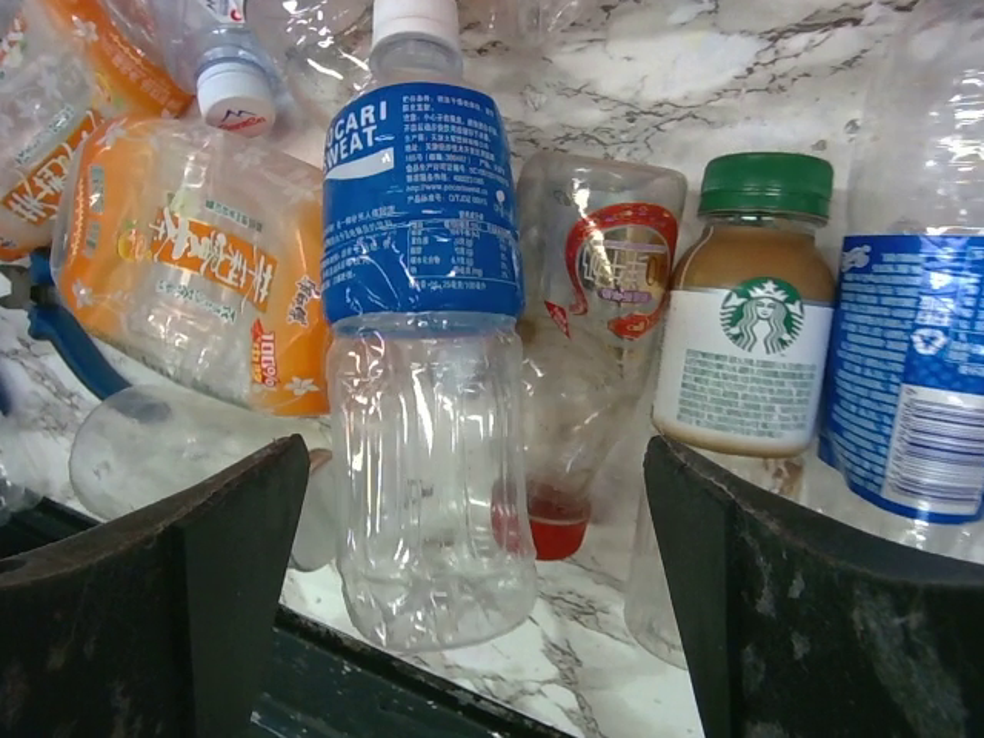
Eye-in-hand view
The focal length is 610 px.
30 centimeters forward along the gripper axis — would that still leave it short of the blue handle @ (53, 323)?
No

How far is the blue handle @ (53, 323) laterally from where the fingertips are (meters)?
Looks like 0.261 meters left.

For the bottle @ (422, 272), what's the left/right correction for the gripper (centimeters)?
Roughly 1.5 centimeters left.

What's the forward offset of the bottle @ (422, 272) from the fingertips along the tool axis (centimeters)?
It's 5.3 centimeters.

